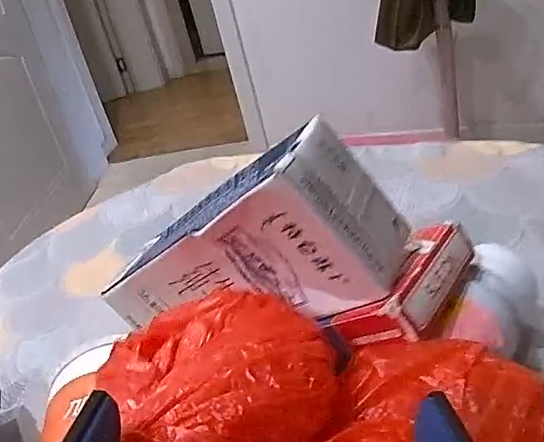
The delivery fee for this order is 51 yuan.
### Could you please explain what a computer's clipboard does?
It temporarily holds copied or cut content so that it can be pasted elsewhere.

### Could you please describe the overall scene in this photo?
A crinkled red plastic bag sits in the foreground on a pale patterned surface, with a large white box tilted behind it and a smaller red and white box beside that. Part of an orange and white object shows at the lower left, and a rounded white object is at the right. In the background, a doorway opens onto a room with a wooden floor.

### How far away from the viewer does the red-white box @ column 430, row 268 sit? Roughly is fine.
About 17 cm.

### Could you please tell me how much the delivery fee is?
51 yuan

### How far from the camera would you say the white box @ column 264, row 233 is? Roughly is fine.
16 cm, roughly.

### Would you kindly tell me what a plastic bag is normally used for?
A plastic bag is normally used for holding and carrying things.

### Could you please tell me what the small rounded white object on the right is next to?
The smaller red and white box

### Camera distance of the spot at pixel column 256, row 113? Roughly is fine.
185 cm.

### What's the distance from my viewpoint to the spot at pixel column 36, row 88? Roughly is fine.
182 cm, roughly.

